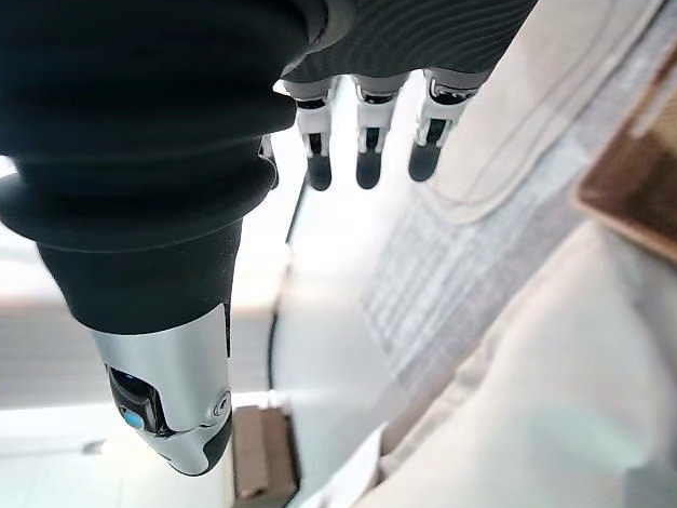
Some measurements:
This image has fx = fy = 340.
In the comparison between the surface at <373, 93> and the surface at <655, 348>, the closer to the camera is the surface at <373, 93>.
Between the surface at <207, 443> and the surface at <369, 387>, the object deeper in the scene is the surface at <369, 387>.
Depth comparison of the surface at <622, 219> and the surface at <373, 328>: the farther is the surface at <373, 328>.
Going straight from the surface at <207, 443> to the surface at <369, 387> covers 130.4 cm.
